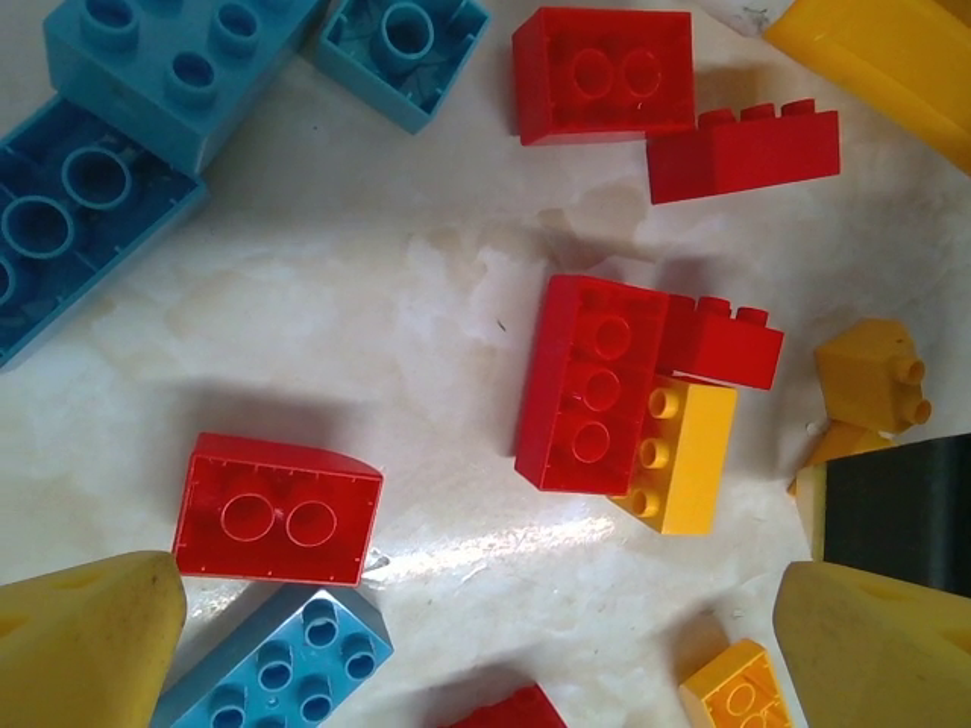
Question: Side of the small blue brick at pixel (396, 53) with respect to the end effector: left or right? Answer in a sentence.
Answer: Aligning the TCP with the small blue brick at pixel (396, 53) requires a shift to the left.

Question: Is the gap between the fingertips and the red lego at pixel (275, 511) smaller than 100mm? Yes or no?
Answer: Yes

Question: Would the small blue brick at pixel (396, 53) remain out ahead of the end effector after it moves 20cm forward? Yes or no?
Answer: No

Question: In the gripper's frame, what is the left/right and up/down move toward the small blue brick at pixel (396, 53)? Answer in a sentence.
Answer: In gripper coordinates, pointing the fingers straight at the small blue brick at pixel (396, 53) calls for a shift of 21mm left and 78mm up.

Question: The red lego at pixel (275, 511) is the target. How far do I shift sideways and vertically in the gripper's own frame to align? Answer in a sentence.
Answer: To line the gripper up with the red lego at pixel (275, 511) in its own frame, it should move 53mm left and 29mm down.

